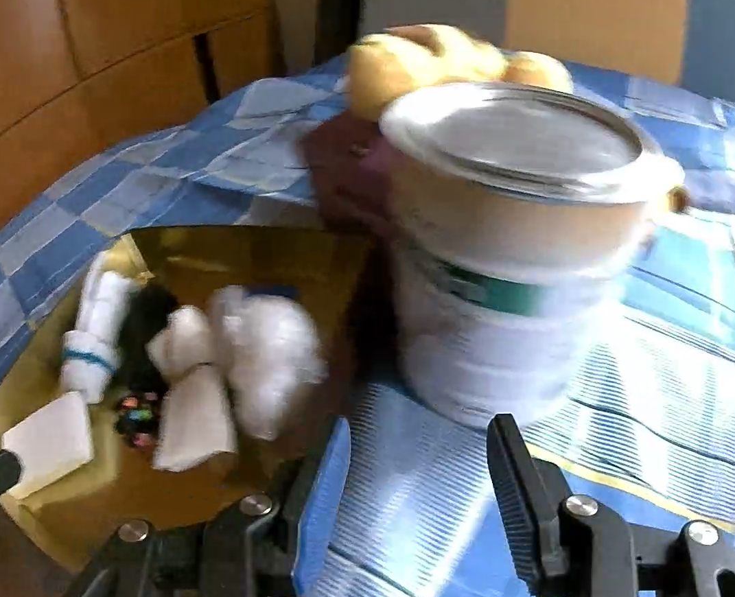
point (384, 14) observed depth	84 cm.
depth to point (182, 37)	96 cm.
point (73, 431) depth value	24 cm.
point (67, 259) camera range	46 cm.
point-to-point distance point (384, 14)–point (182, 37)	59 cm.
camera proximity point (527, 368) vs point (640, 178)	Point (640, 178).
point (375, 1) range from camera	84 cm.
